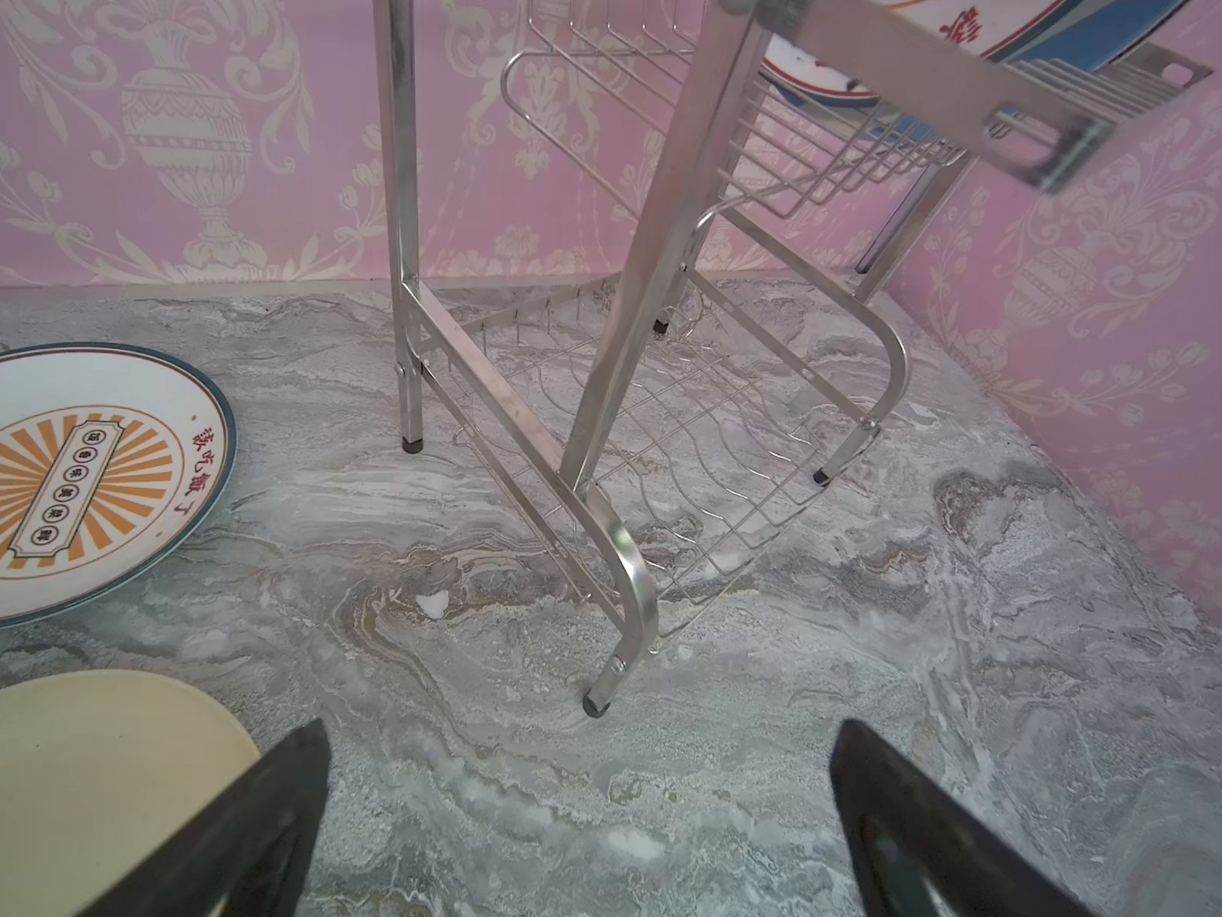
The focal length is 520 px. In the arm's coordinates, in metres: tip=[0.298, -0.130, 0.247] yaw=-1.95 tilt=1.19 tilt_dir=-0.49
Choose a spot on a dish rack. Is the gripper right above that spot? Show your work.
Dish rack: pixel (659, 434)
Spot straight below the gripper: (468, 862)
Error right in the picture: about 0.138 m
Error up in the picture: about 0.309 m
Picture right, in the arm's axes = (cos(yaw), sin(yaw)) = (cos(-1.95), sin(-1.95)) = (-0.370, -0.929)
Picture up, in the arm's axes = (-sin(yaw), cos(yaw)) = (0.929, -0.370)
Move = error right * picture right + error up * picture up = 0.138 * (-0.370, -0.929) + 0.309 * (0.929, -0.370) = (0.236, -0.243) m
New position = tip + move = (0.298, -0.130) + (0.236, -0.243) = (0.534, -0.373) m
Length of the move = sqrt(0.236^2 + (-0.243)^2) = 0.339 m
Lined up (within 0.02 m)? 0.339 >= 0.02, so no
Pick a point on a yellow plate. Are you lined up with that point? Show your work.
Yellow plate: pixel (18, 800)
Spot straight below the gripper: (468, 862)
Error right in the picture: about -0.213 m
Error up in the picture: about 0.019 m
Picture right, in the arm's axes = (cos(yaw), sin(yaw)) = (cos(-1.95), sin(-1.95)) = (-0.370, -0.929)
Picture up, in the arm's axes = (-sin(yaw), cos(yaw)) = (0.929, -0.370)
Move = error right * picture right + error up * picture up = -0.213 * (-0.370, -0.929) + 0.019 * (0.929, -0.370) = (0.096, 0.191) m
New position = tip + move = (0.298, -0.130) + (0.096, 0.191) = (0.394, 0.061) m
Length of the move = sqrt(0.096^2 + 0.191^2) = 0.214 m
Lined up (within 0.02 m)? 0.214 >= 0.02, so no
